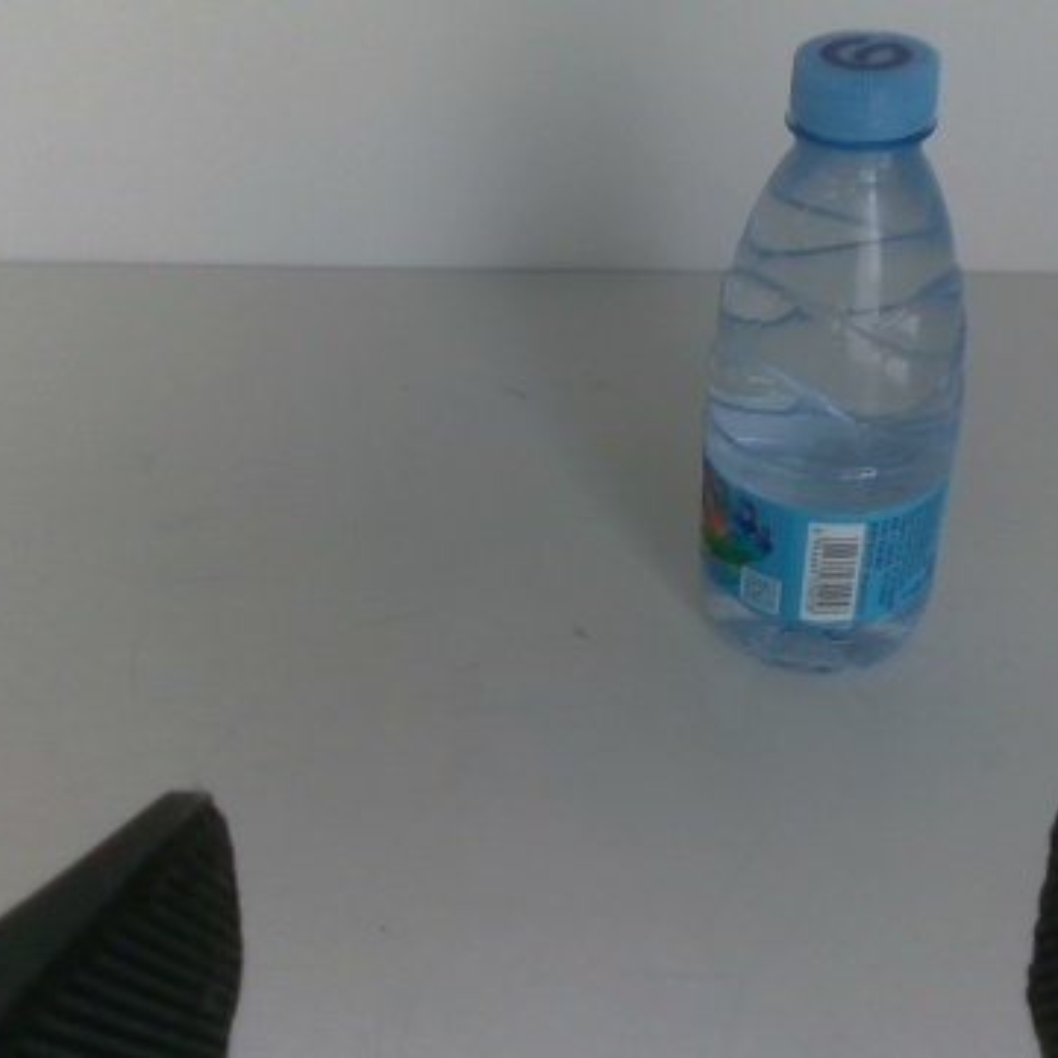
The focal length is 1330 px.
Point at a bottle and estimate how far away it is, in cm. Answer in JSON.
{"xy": [839, 351], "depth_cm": 30.2}
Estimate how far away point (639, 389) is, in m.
0.482
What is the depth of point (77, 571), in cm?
40.7
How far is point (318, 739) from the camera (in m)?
0.352
